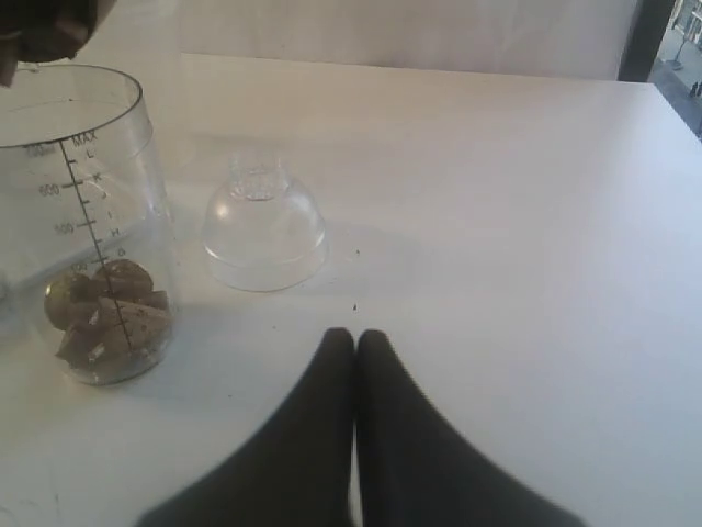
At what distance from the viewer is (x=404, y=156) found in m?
0.523

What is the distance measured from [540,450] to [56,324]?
0.243m

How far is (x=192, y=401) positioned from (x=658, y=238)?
1.170 feet

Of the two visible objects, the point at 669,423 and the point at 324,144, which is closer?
the point at 669,423

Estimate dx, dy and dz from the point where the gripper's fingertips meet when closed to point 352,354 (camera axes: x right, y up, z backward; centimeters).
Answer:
(-0.1, 1.1, 1.2)

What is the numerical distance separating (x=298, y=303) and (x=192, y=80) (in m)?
0.438

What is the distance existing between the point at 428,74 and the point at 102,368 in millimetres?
563

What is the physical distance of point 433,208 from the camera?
45.1 cm

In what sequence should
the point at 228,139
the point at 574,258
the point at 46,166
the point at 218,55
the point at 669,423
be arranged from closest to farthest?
the point at 46,166 < the point at 669,423 < the point at 574,258 < the point at 228,139 < the point at 218,55

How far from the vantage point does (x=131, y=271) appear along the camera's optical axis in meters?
0.257

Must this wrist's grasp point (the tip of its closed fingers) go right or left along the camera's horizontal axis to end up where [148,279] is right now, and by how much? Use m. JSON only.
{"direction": "left", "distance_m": 0.100}

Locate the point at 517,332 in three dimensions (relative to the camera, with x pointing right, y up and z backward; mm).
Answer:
(105, -56, -338)

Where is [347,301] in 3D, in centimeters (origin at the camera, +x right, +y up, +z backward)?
(-0.1, -3.9, -35.8)

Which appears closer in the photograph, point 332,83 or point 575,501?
point 575,501

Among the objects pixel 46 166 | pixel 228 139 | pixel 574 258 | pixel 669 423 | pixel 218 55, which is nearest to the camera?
pixel 46 166

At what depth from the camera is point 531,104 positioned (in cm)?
62.9

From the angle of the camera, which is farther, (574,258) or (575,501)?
(574,258)

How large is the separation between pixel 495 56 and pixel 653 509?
58.0 cm

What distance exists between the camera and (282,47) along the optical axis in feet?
2.396

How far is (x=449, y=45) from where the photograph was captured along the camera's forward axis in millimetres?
699

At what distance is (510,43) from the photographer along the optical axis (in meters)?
0.688

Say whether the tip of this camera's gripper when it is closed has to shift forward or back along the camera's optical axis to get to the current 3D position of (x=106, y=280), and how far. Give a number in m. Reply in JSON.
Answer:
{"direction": "forward", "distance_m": 0.129}

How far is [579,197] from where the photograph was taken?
46.8cm

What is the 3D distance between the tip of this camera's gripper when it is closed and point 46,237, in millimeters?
168

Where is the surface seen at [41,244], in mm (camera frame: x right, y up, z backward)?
(-128, -1, -226)

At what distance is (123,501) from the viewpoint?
0.819ft

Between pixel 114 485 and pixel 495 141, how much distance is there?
44.9 centimetres
